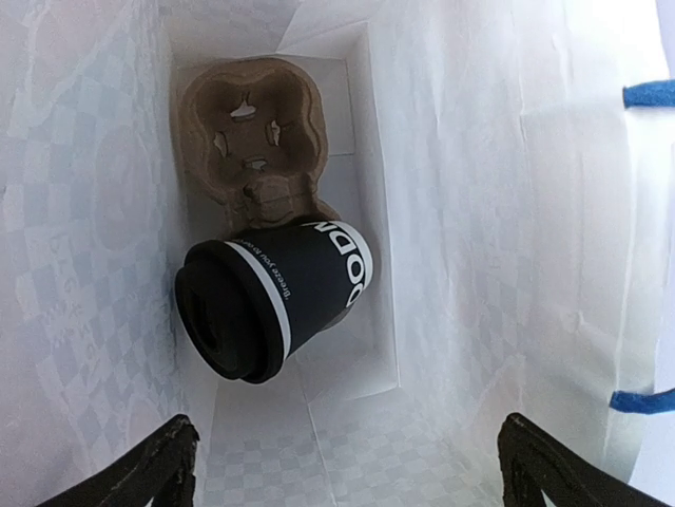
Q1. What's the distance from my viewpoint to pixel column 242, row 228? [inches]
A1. 9.8

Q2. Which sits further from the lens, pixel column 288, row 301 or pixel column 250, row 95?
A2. pixel column 250, row 95

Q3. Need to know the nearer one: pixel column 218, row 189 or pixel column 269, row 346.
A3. pixel column 269, row 346

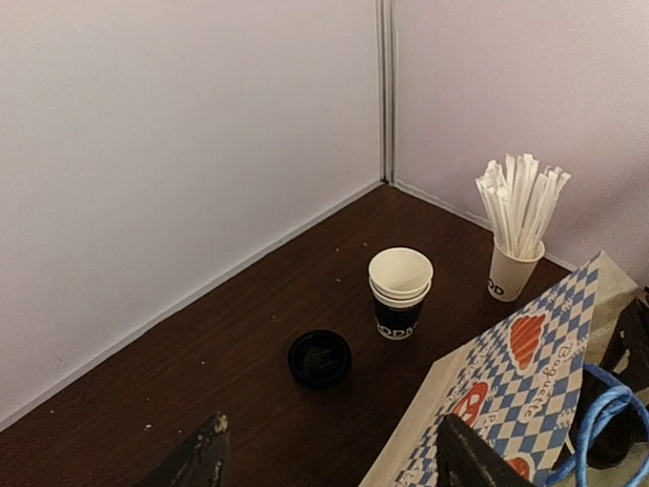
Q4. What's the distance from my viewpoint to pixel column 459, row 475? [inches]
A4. 2.8

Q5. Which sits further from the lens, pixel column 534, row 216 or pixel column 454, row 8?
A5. pixel column 454, row 8

